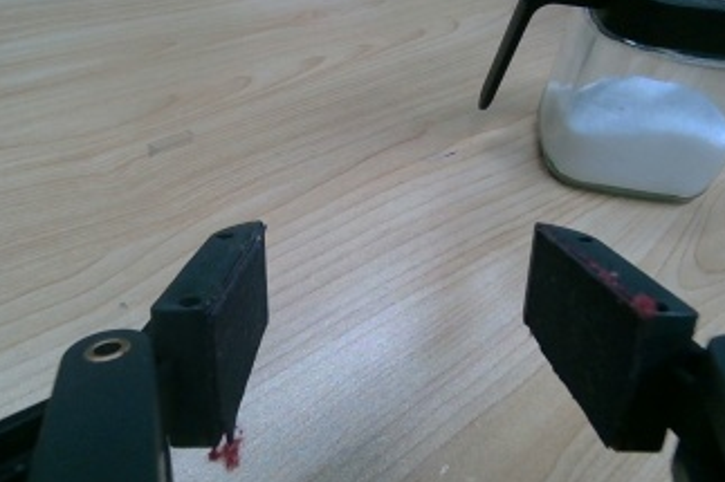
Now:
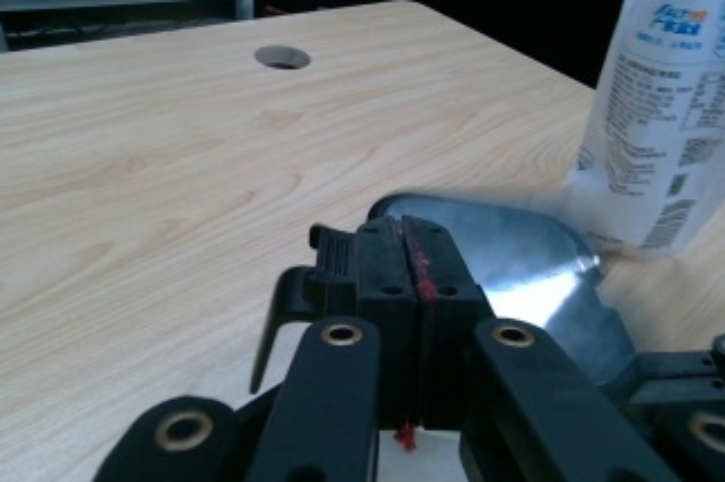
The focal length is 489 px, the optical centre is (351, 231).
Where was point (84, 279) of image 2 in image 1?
[312, 75]
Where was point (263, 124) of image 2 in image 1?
out of view
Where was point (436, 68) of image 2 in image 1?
out of view
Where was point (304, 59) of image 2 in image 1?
out of view
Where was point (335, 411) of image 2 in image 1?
on the gripper
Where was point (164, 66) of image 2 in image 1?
out of view
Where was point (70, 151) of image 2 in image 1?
[264, 7]
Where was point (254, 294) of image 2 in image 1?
[449, 86]
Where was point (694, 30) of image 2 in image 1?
out of view
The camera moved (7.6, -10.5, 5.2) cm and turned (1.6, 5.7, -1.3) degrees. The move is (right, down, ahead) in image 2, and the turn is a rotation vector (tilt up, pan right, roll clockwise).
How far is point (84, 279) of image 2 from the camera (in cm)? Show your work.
In image 1: (312, 75)
Lens distortion: small
Corrected for the turn = (312, 75) rotated by (-1.6, -5.7, 1.3) degrees = (266, 87)
Shift in y = 87 - 279 = -192 px
Pixels from centre = 87 - 231 = -144 px
Depth = (focal length × move down - pixels from centre × move ahead) / shift = (489 × (-10.5) - (-144) × 5.2) / (-192) = (-5134.5 - (-748.8)) / (-192) = -4385.7 / (-192) = 22.8 cm
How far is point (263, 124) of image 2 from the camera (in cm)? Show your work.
In image 1: out of view, so can't triangulate
Depth by eye ≈ 34.4 cm
